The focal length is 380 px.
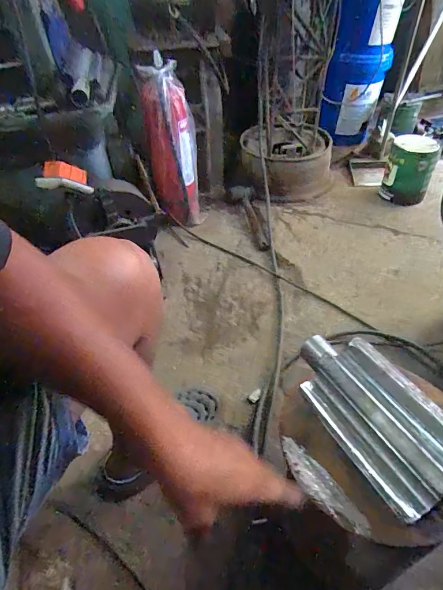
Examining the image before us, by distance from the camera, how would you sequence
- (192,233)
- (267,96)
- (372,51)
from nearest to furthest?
1. (192,233)
2. (267,96)
3. (372,51)

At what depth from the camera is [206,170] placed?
157.0 cm

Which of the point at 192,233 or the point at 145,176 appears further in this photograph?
the point at 192,233

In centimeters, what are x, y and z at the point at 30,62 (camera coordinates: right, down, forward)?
(-46.6, -56.7, 91.5)

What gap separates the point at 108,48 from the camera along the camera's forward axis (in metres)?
1.243

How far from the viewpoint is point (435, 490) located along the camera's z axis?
1.121 ft

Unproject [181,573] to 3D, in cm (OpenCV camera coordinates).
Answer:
(-6.8, 47.7, 64.3)

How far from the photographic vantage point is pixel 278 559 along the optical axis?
64.9 centimetres

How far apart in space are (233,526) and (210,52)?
4.957 ft

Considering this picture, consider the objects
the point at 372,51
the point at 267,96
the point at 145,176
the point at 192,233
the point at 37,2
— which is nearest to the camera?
the point at 37,2

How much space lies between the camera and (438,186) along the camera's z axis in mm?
1667

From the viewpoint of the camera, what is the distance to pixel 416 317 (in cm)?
107.9

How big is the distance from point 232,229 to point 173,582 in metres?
1.076

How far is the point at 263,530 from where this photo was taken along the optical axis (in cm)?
68.2

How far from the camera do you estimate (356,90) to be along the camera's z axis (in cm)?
179.4

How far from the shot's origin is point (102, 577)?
633 millimetres

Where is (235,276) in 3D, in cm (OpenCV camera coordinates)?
(4.5, -5.8, 119.4)

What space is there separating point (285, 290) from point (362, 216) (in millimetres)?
522

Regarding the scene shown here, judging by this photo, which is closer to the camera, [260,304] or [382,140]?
[260,304]

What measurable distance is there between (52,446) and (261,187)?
52.11 inches

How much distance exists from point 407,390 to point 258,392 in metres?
0.514

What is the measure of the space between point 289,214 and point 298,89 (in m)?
0.498

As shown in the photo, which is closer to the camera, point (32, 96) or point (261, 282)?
point (32, 96)
